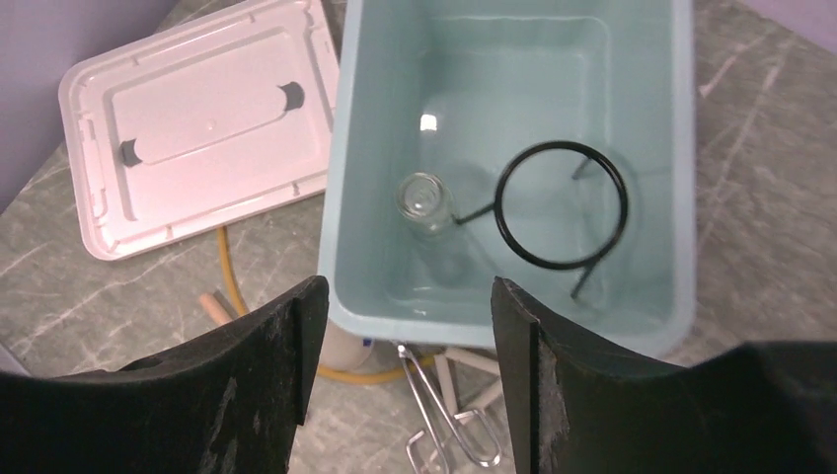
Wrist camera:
Is the teal tub at 478,78 beyond a 500mm straight-line reach from the fingertips of the gripper? No
Straight-line check: does the white lid at 198,108 lie more than 200mm from the fingertips? Yes
